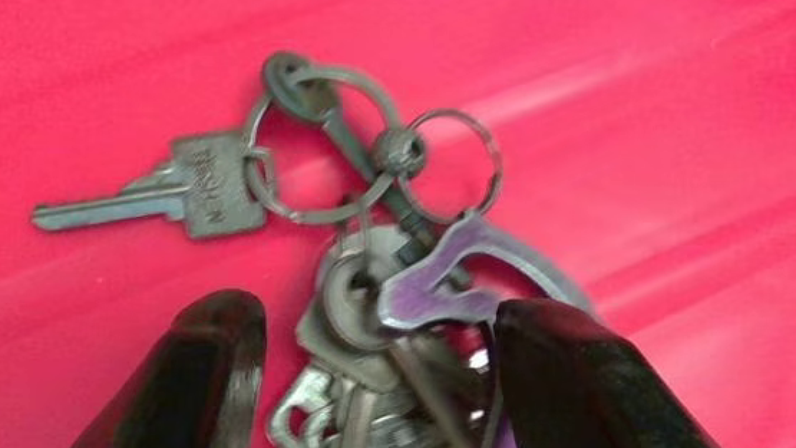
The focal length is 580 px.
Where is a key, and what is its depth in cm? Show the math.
Position in the image: (197, 187)
Edge pixels: (31, 217), (243, 179)
Apparent size = sqrt((243 - 31)**2 + (217 - 179)**2) = 215 px
Real size ~ 4.3 cm
Depth = focal length * real size / apparent size = 580 * 4.3 / 215 = 11.6 cm
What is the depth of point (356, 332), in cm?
11.1
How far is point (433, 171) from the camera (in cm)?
13.2
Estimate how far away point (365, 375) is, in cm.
11.4
